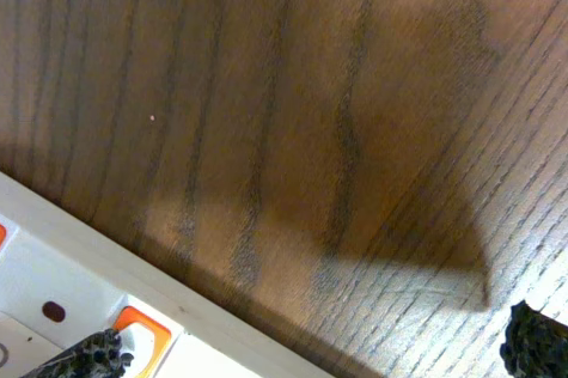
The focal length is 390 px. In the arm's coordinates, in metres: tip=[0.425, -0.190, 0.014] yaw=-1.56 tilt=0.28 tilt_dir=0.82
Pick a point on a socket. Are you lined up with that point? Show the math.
Socket: pixel (48, 312)
Where the gripper would land: (311, 312)
Error right in the image ≈ -0.068 m
Error up in the image ≈ 0.005 m
Image right, in the arm's axes = (cos(yaw), sin(yaw)) = (cos(-1.56), sin(-1.56)) = (0.011, -1.000)
Image up, in the arm's axes = (-sin(yaw), cos(yaw)) = (1.000, 0.011)
Move = error right × image right + error up × image up = -0.068 × (0.011, -1.000) + 0.005 × (1.000, 0.011) = (0.004, 0.068) m
Goal = tip + move = (0.425, -0.190) + (0.004, 0.068) = (0.429, -0.122) m
Length of the move = √(0.004² + 0.068²) = 0.068 m
Lined up (within 0.02 m)? 0.068 ≥ 0.02, so no
